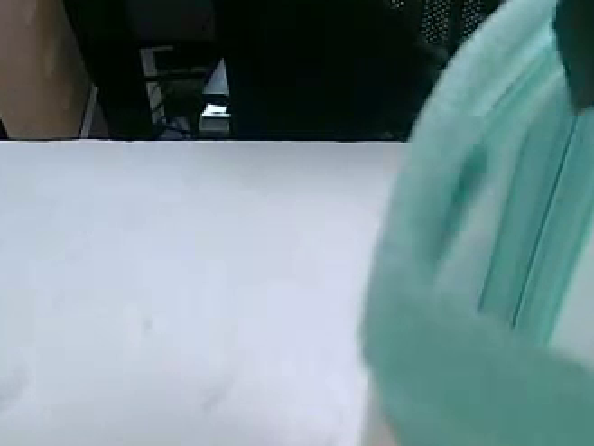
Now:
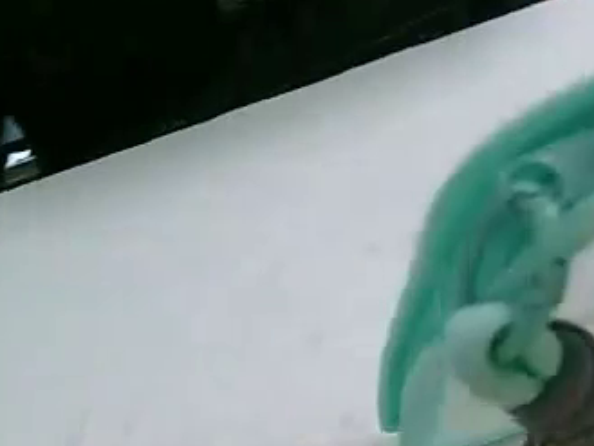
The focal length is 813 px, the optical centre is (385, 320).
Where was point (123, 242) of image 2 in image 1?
[302, 226]
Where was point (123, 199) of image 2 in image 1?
[313, 186]
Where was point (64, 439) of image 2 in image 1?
[195, 388]
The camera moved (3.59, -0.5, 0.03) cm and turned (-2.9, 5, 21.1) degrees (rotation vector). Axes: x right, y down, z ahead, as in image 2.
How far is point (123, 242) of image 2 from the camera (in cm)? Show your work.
Same point in image 1: (302, 226)
Lens distortion: small
With the camera's turn undone = (302, 226) rotated by (2.9, -5, -21.1) degrees = (194, 233)
Parallax in x = 194 − 123 = 71 px
Pixels from centre = 194 − 385 = -191 px
Depth = (focal length × move right − pixels from centre × move ahead) / parallax = (813 × 3.59 − (-191) × 0.03) / 71 = (2918.67 − (-5.73)) / 71 = 2924.4 / 71 = 41.2 cm
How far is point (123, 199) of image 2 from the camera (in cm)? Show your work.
Same point in image 1: (313, 186)
Lens distortion: small
With the camera's turn undone = (313, 186) rotated by (2.9, -5, -21.1) degrees = (189, 191)
Parallax in x = 189 − 123 = 66 px
Pixels from centre = 189 − 385 = -196 px
Depth = (focal length × move right − pixels from centre × move ahead) / parallax = (813 × 3.59 − (-196) × 0.03) / 66 = (2918.67 − (-5.88)) / 66 = 2924.55 / 66 = 44.3 cm
